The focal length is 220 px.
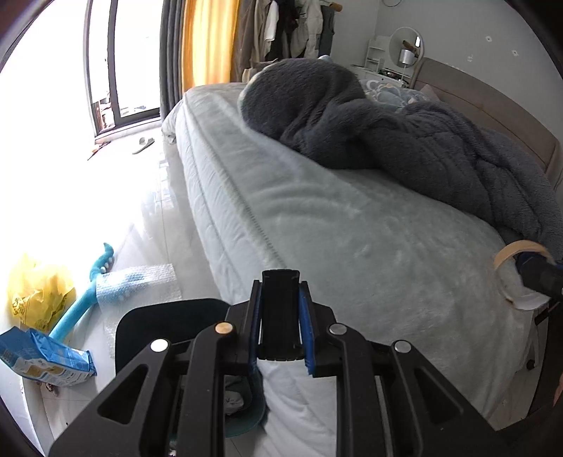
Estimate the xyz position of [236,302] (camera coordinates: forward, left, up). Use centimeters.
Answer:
(26.2, 5.4, -8.8)

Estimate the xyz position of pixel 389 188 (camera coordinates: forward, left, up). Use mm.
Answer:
(323, -183, 74)

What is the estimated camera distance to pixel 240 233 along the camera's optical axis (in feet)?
0.807

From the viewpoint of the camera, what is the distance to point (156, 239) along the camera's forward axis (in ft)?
2.428

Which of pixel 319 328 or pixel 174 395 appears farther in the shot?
pixel 319 328

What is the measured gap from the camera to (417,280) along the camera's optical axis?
177mm

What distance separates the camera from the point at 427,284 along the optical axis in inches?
6.81

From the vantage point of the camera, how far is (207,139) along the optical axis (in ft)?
1.316

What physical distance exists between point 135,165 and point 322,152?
1297mm

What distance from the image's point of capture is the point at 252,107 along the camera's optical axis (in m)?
0.324

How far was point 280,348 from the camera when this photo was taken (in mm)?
95

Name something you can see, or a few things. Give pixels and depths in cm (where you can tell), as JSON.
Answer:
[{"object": "yellow bag", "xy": [39, 292]}, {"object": "bin", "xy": [169, 323], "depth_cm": 31.5}, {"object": "blue packet", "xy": [42, 359]}, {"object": "turquoise stick", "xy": [81, 302]}, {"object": "dark grey fleece blanket", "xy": [405, 141], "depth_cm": 28.4}]

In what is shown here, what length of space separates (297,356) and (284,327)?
0.64 inches

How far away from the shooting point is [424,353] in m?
0.125

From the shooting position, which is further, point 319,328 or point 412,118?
point 412,118

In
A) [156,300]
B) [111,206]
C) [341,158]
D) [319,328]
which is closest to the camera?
[319,328]

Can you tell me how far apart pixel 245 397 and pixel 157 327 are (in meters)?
0.274

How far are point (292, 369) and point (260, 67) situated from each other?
3.047 feet
